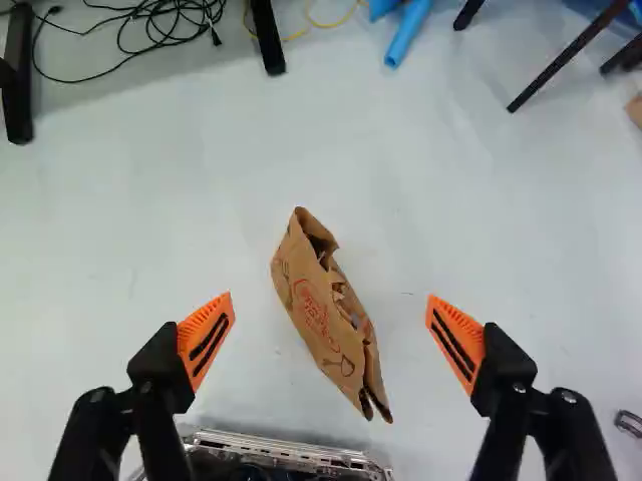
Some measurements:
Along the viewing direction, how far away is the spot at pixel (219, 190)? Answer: Close to 0.746 metres.
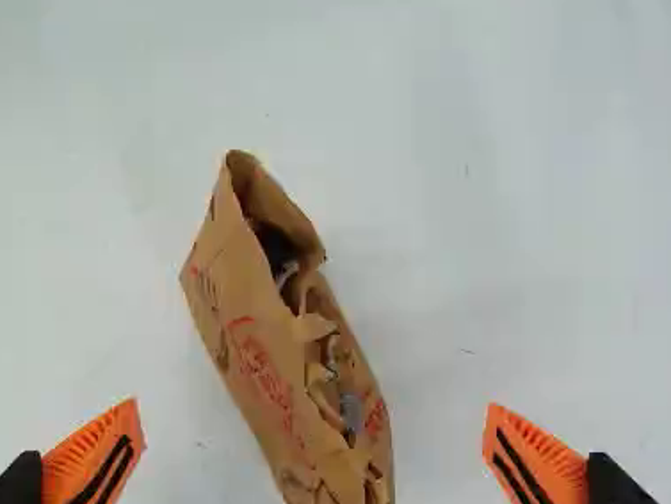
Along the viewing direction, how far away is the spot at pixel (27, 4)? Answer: Close to 0.627 metres.
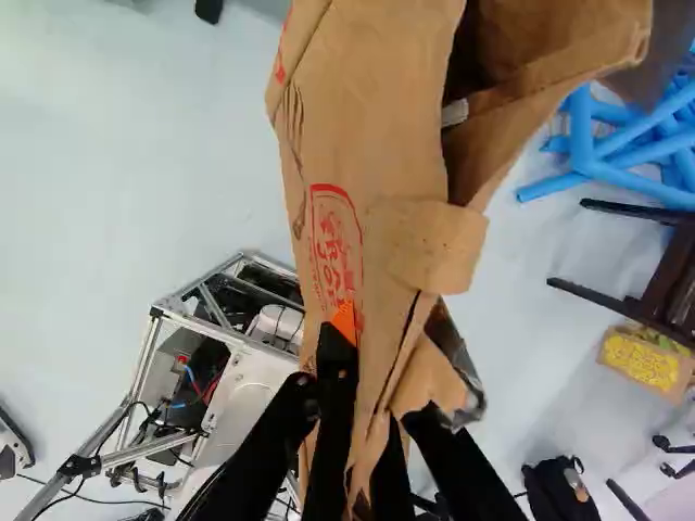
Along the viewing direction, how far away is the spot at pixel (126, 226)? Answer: Close to 0.991 metres.
